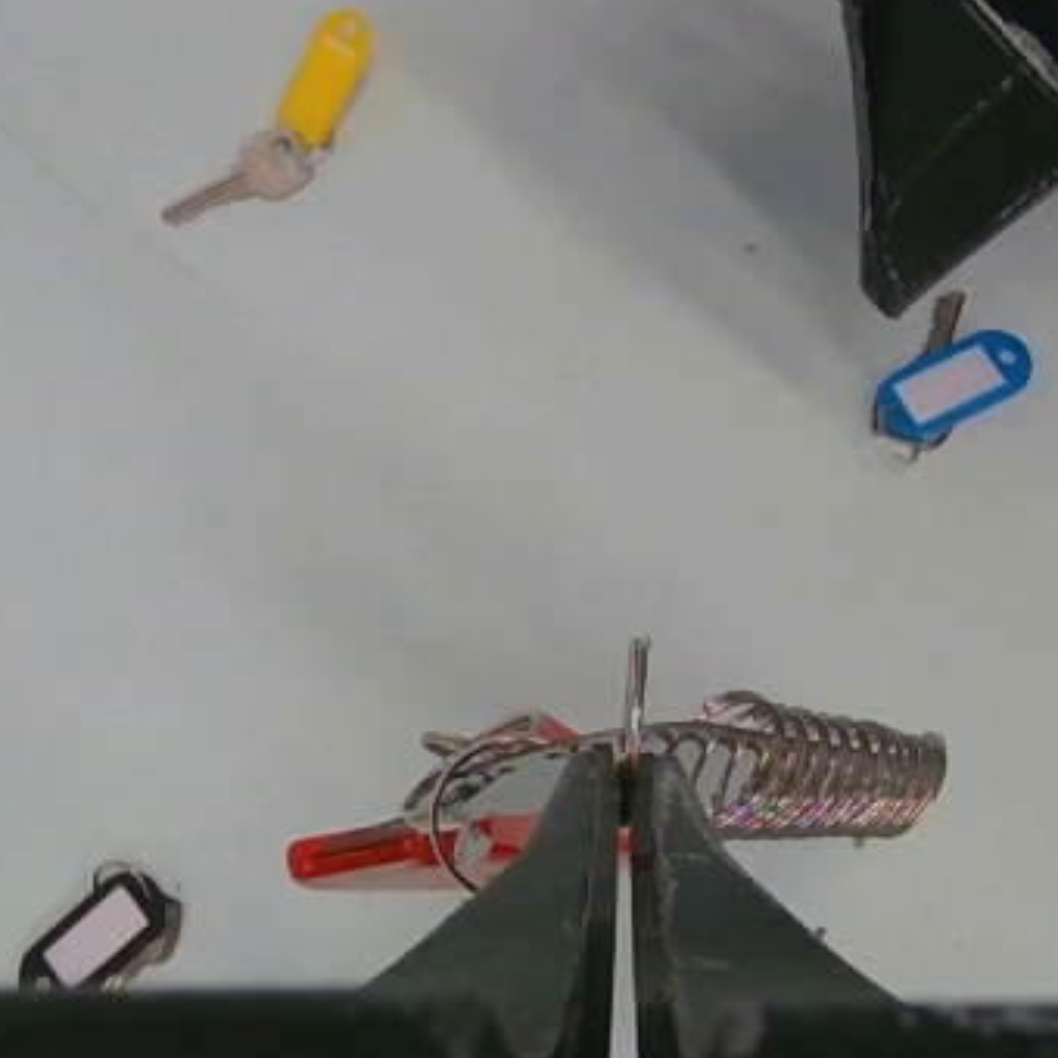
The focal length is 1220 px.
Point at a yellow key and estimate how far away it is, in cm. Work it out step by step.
Position in the image: (328, 76)
Opposite edges: (300, 134), (359, 14)
Span in pixels = √((359 − 300)² + (134 − 14)²) = 134 px
Actual span ≈ 4.3 cm
Distance = focal length × actual span ÷ span in pixels = 1220 × 4.3 ÷ 134 = 39.1 cm
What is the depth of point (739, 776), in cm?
17.0
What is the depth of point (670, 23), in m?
0.41
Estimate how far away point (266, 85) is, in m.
0.42
